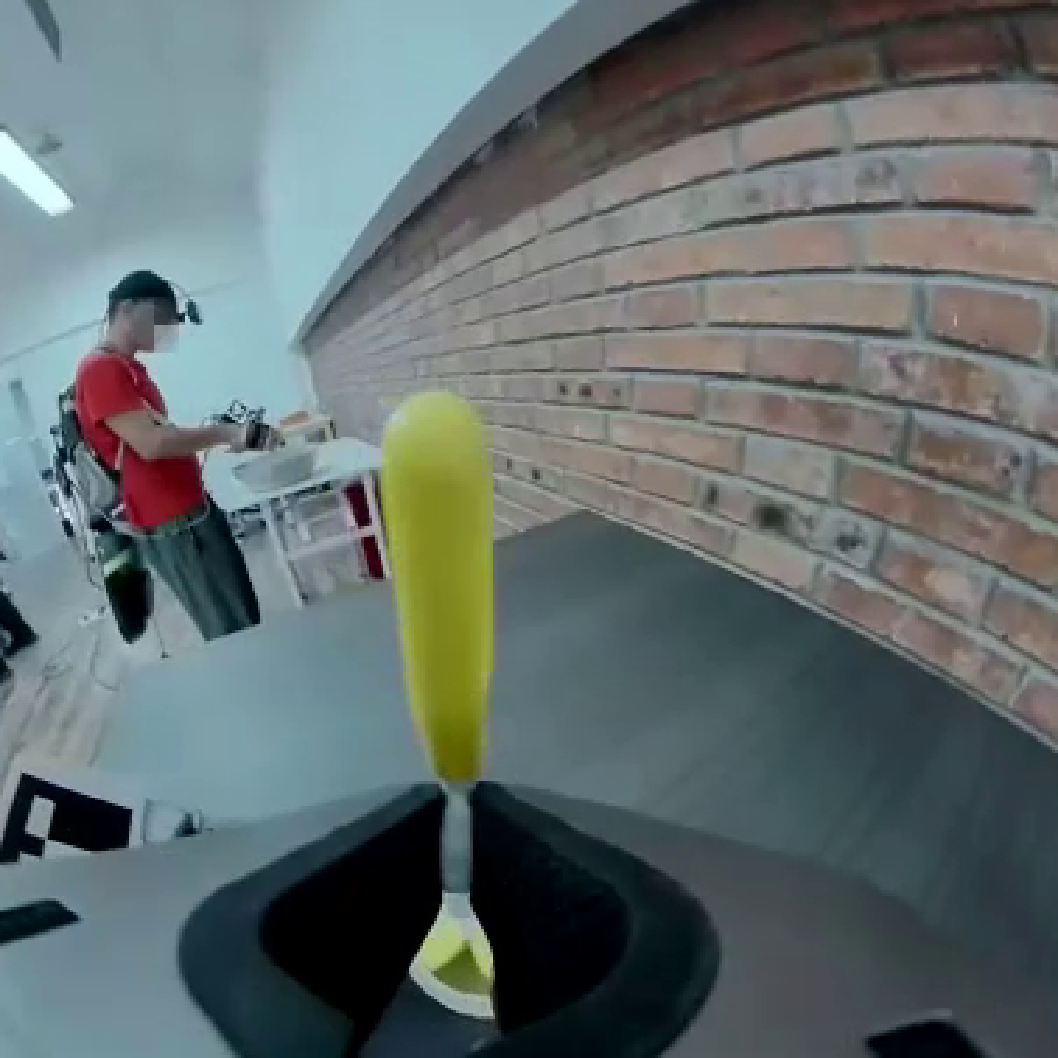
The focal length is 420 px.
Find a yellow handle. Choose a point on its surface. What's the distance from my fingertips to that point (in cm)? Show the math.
Where the fingertips would meet: pixel (444, 773), depth ≈ 10.7 cm
Yellow handle: pixel (435, 460), depth ≈ 6.8 cm
Forward = object depth - fingertip depth = 6.8 - 10.7 = -3.9 cm
Right of the fingertips ≈ 0.1 cm
Down from the fingertips ≈ -7.2 cm
Straight-line distance = √(forward² + right² + down²) = √((-3.9)² + 0.1² + (-7.2)²) = 8.2 cm
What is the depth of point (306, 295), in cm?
179.8
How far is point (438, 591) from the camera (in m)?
0.078
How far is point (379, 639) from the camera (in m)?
0.499
